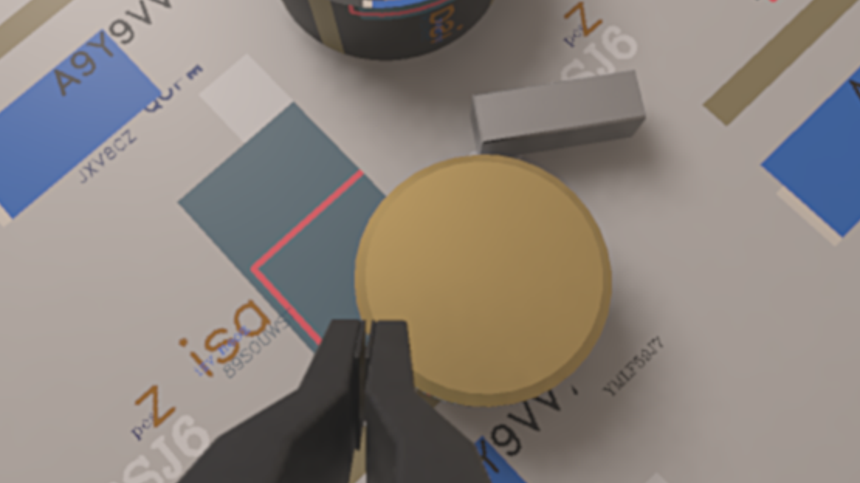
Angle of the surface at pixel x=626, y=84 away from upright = 90°
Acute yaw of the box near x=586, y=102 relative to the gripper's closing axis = 10°
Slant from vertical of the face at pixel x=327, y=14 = 1°
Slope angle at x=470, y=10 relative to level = 88°
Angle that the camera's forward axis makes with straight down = 14°
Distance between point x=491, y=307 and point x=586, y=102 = 3 inches
